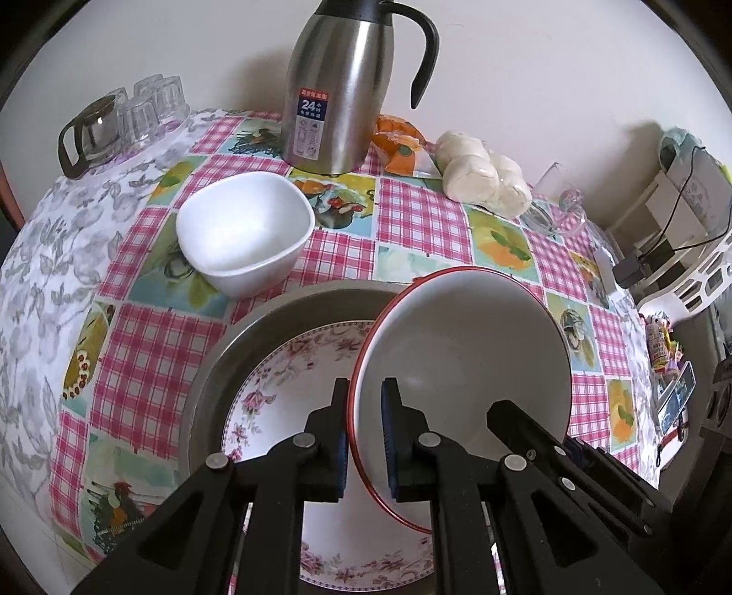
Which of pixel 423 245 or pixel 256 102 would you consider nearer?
pixel 423 245

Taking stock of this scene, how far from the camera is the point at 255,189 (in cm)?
23.0

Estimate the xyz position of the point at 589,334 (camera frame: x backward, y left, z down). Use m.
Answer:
(-0.329, -0.346, 0.030)

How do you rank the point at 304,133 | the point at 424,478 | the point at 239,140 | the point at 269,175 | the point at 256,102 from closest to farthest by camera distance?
the point at 424,478, the point at 269,175, the point at 304,133, the point at 239,140, the point at 256,102

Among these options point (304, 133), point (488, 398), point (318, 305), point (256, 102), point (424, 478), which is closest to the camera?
point (424, 478)

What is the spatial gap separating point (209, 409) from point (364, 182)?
32.1 centimetres

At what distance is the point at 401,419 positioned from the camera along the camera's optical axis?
0.091 metres

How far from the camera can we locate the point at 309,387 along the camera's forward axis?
18.3 cm

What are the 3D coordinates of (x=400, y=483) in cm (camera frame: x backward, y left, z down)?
(-6.5, -0.9, 4.5)

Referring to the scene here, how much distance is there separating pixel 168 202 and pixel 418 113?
0.440m

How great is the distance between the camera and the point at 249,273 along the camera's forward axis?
0.601 feet

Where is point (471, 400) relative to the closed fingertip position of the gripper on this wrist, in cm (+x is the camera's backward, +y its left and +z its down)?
(-2.3, -6.4, 1.6)

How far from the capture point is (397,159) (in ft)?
1.096

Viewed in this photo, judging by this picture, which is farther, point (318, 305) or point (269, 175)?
point (269, 175)

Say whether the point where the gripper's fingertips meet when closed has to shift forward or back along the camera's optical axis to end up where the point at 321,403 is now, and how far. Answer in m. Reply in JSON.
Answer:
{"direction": "forward", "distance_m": 0.054}

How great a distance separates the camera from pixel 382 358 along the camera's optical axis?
0.472 ft

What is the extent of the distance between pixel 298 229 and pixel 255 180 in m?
0.066

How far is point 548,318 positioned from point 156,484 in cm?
28.8

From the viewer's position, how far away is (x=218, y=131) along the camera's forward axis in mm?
339

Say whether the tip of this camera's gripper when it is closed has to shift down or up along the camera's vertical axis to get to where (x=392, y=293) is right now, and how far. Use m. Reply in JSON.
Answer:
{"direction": "up", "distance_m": 0.050}

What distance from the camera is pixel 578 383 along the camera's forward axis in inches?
11.12

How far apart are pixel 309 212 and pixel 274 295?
0.266ft

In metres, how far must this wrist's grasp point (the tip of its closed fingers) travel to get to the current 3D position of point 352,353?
0.062

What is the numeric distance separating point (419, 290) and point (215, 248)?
0.215 m

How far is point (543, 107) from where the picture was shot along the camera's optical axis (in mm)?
350

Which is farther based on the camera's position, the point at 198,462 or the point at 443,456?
the point at 198,462

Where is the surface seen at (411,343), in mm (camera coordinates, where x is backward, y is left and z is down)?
(-153, -26, 16)
